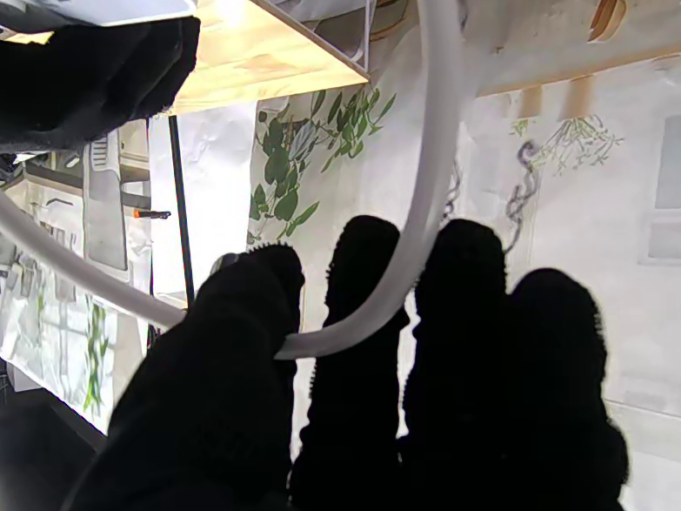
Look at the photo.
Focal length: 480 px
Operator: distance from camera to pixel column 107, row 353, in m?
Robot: 1.773 meters
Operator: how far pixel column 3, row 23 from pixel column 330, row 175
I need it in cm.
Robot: 69.7 centimeters
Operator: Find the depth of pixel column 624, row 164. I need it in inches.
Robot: 20.3 inches
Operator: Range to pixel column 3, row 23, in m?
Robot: 0.188 meters
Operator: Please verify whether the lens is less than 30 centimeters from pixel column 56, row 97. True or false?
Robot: True
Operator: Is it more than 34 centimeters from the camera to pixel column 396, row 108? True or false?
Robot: True
